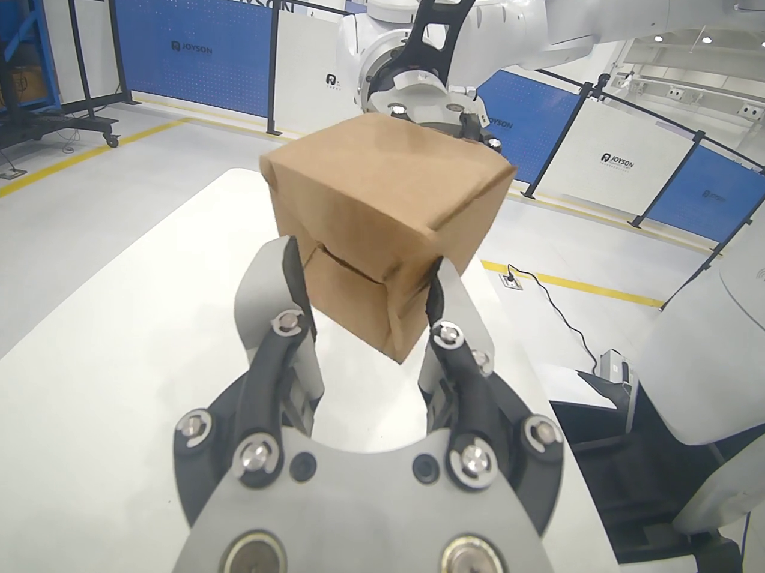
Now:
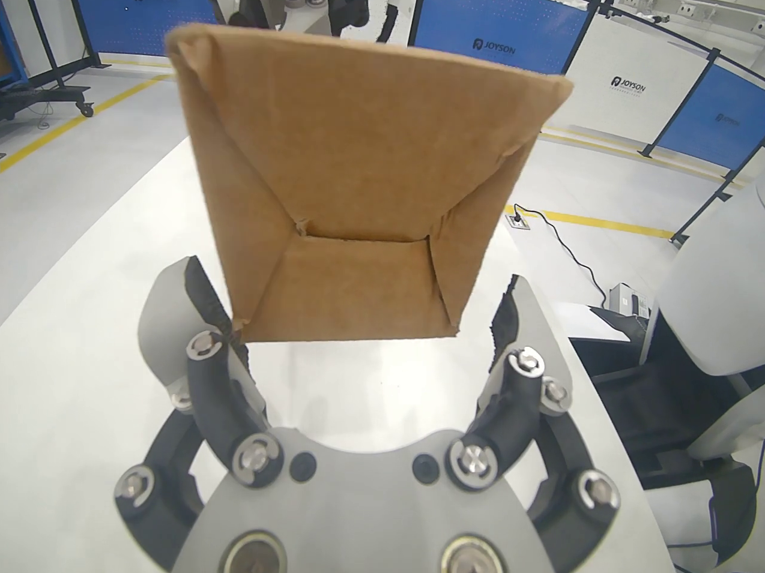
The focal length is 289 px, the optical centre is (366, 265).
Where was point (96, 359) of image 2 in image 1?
[104, 382]
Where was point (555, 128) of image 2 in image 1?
[547, 196]
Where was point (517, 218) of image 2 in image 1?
[511, 278]
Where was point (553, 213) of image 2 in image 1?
[546, 276]
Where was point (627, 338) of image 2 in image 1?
[613, 405]
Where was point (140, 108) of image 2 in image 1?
[163, 145]
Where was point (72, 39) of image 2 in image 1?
[108, 75]
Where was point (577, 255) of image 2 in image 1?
[568, 318]
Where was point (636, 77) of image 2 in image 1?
[625, 154]
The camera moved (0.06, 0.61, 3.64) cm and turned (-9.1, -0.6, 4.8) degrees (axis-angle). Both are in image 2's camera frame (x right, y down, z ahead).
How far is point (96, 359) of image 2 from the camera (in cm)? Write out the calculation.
In image 1: (104, 382)
Lens distortion: too large to triangulate
Depth by eye: about 23.6 cm
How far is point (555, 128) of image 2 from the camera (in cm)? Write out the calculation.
In image 1: (547, 196)
Lens distortion: small
Corrected for the turn = (547, 196) rotated by (9.1, 0.6, -4.8) degrees = (553, 128)
Parallax in x = 553 - 555 = -2 px, too small to triangulate
Depth by eye: about 303.6 cm
